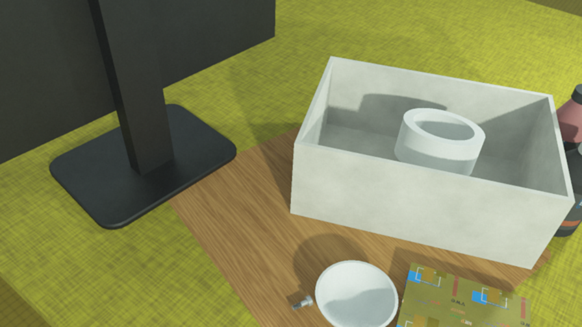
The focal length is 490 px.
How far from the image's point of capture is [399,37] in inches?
38.86

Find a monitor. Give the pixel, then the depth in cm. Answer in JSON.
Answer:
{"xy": [119, 72], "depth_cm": 54.8}

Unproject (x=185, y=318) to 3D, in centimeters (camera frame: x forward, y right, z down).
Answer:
(51.9, -11.3, 16.6)

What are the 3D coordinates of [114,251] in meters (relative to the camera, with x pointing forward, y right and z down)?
(0.579, -0.210, 0.105)

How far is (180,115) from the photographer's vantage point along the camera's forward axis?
0.758m

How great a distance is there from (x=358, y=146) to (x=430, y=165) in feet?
0.546

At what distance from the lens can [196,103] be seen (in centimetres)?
79.8

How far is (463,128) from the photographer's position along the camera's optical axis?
0.627m

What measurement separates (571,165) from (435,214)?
0.169 m

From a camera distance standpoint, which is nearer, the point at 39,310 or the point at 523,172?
the point at 39,310

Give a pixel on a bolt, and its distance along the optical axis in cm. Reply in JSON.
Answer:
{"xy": [303, 303], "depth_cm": 52.8}

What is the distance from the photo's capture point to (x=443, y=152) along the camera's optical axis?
56.8 cm

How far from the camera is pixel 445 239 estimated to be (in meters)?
0.588

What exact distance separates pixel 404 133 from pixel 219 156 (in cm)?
26.0

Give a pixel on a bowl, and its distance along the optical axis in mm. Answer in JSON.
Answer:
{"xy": [356, 295], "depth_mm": 543}

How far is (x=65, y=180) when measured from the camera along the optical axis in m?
0.646

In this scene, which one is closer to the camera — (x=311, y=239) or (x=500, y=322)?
(x=500, y=322)

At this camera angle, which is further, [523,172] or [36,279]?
[523,172]

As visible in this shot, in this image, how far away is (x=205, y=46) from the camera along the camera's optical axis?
66.0cm

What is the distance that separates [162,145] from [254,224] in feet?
0.551
